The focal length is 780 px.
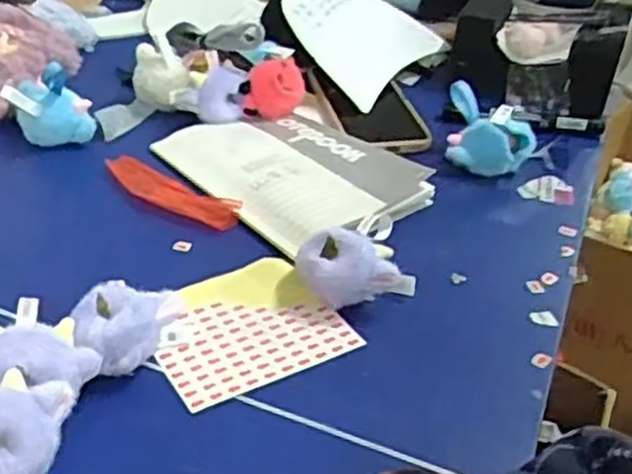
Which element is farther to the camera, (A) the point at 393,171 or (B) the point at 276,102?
(B) the point at 276,102

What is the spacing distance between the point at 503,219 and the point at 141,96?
339 mm

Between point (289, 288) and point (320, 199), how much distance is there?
0.287 feet

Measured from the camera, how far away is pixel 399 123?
2.297 ft

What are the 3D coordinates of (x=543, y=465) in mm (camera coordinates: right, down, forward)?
(105, 106, 366)

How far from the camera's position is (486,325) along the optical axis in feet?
1.694

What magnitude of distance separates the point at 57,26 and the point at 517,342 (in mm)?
575

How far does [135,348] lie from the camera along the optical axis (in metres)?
0.435

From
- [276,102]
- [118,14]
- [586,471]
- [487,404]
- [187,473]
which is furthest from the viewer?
[118,14]

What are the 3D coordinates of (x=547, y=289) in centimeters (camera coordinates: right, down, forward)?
(15.8, 3.6, 54.6)

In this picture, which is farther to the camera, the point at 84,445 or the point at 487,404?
the point at 487,404

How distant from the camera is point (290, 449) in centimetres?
42.2

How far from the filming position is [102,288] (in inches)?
17.81

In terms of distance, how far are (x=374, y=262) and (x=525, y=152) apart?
22.6 cm

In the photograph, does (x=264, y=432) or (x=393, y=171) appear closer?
(x=264, y=432)

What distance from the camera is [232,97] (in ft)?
2.274

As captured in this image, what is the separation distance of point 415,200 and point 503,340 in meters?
0.146

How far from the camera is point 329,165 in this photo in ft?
2.075

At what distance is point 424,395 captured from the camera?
46.2cm

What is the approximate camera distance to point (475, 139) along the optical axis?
65.3 centimetres

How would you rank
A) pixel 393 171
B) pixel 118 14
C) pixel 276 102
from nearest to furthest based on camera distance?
1. pixel 393 171
2. pixel 276 102
3. pixel 118 14

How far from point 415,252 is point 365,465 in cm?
19.0

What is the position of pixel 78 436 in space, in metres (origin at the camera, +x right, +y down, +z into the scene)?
(-0.130, 0.110, 0.414)
